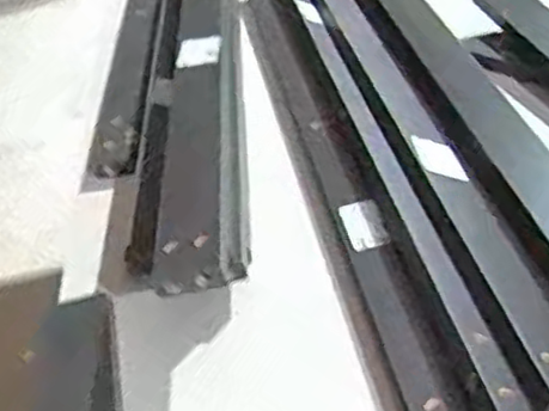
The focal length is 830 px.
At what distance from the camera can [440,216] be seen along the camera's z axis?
0.640 metres

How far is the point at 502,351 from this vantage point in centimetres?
50.8

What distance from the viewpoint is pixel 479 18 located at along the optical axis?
1001 mm

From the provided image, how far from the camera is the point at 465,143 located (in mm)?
711

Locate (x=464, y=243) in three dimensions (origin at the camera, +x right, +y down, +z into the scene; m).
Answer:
(0.141, 0.028, 0.602)

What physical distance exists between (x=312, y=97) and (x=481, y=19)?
27.7cm

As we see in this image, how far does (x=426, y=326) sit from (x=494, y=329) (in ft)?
0.161

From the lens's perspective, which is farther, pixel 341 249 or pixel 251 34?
pixel 251 34

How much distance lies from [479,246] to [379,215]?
10.1 cm

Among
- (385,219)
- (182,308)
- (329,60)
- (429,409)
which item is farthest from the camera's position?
(329,60)

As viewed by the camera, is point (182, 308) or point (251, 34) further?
point (251, 34)

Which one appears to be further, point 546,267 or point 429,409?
point 546,267

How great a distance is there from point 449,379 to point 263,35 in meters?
0.624

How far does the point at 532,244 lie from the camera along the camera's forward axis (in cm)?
59.0

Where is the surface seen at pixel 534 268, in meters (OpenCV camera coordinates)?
(0.183, 0.044, 0.567)

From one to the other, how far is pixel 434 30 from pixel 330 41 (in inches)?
4.64

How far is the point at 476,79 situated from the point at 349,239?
285 millimetres

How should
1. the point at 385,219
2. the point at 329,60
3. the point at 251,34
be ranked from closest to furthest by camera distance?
the point at 385,219 < the point at 329,60 < the point at 251,34

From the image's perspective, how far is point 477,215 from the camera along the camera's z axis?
0.636 meters

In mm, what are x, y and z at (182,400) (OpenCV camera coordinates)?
(-63, 136, 579)

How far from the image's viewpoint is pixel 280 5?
41.58 inches

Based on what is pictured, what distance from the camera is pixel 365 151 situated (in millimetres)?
736

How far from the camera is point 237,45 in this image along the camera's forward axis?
1.039 meters
